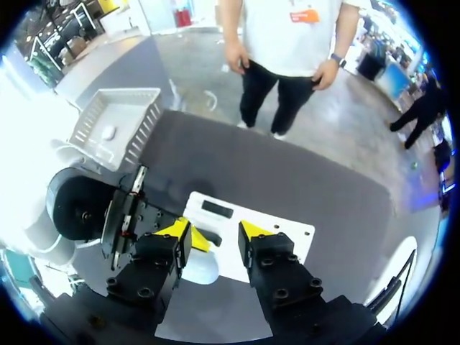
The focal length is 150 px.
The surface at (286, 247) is 24.7cm above the table.
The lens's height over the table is 32.9cm.
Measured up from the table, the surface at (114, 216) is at 20.2cm.
